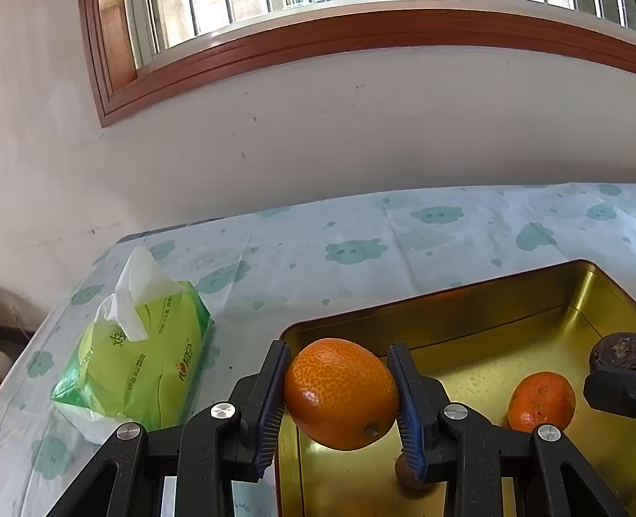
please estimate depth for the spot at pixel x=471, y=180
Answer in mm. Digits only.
536
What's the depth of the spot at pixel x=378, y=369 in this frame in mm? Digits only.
94
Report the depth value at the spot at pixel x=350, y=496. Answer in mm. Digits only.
137
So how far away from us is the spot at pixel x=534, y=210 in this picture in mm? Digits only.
346
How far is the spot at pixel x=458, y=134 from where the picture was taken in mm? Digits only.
497
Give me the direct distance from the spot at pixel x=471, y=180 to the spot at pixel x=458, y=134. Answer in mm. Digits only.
92
